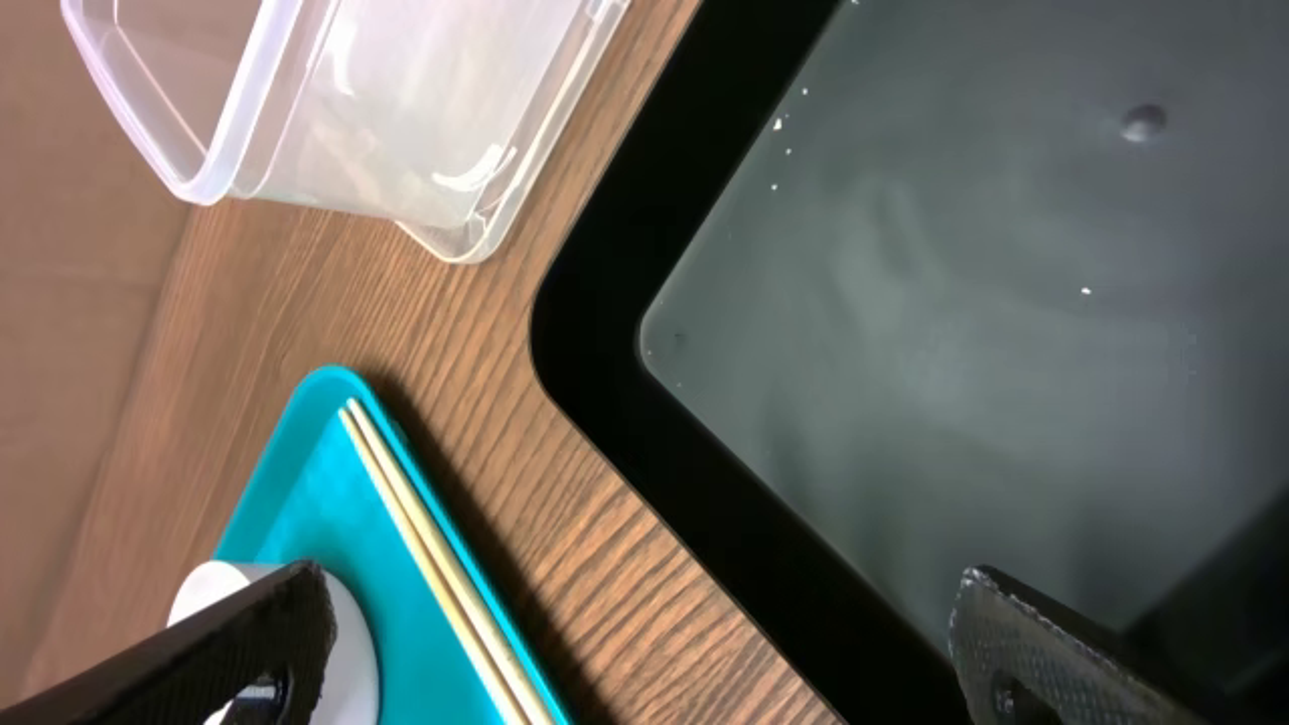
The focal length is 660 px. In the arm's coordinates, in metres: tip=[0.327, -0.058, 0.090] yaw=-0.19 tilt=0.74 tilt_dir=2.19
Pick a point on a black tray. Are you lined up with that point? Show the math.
Black tray: at (967, 303)
Going straight down, the gripper lands at: (843, 505)
Error right in the picture ≈ 0.031 m
Error up in the picture ≈ 0.054 m
Picture right, in the arm's axes = (cos(yaw), sin(yaw)) = (cos(-0.19), sin(-0.19)) = (0.982, -0.189)
Picture up, in the arm's axes = (-sin(yaw), cos(yaw)) = (0.189, 0.982)
Move = error right × picture right + error up × picture up = 0.031 × (0.982, -0.189) + 0.054 × (0.189, 0.982) = (0.041, 0.047) m
Goal = tip + move = (0.327, -0.058) + (0.041, 0.047) = (0.368, -0.011) m
Distance to move = √(0.041² + 0.047²) = 0.062 m
Lined up (within 0.02 m)? 0.062 ≥ 0.02, so no
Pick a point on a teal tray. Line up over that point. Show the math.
Teal tray: at (303, 464)
Going straight down, the gripper lands at: (843, 505)
Error right in the picture ≈ -0.276 m
Error up in the picture ≈ -0.006 m (measured in the arm's xy plane; from this camera angle, the point appears above the landing spot)
Picture right, in the arm's axes = (cos(yaw), sin(yaw)) = (cos(-0.19), sin(-0.19)) = (0.982, -0.189)
Picture up, in the arm's axes = (-sin(yaw), cos(yaw)) = (0.189, 0.982)
Move = error right × picture right + error up × picture up = -0.276 × (0.982, -0.189) + (-0.006) × (0.189, 0.982) = (-0.272, 0.046) m
Goal = tip + move = (0.327, -0.058) + (-0.272, 0.046) = (0.055, -0.012) m
Distance to move = √((-0.272)² + 0.046²) = 0.276 m
Already lined up (within 0.02 m)? 0.276 ≥ 0.02, so no
